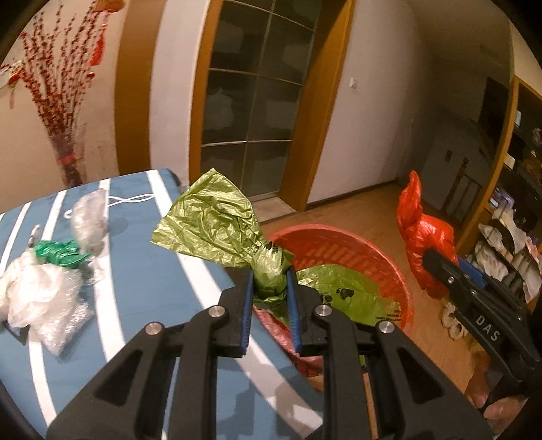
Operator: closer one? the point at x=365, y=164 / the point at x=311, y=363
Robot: point at x=311, y=363
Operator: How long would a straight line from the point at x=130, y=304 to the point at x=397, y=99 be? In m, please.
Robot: 2.897
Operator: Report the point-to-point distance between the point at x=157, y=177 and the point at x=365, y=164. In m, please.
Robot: 2.288
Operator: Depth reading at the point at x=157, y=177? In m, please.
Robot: 0.432
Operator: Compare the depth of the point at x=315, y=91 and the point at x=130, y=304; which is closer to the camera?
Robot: point at x=130, y=304
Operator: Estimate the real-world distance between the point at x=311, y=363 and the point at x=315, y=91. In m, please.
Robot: 1.645
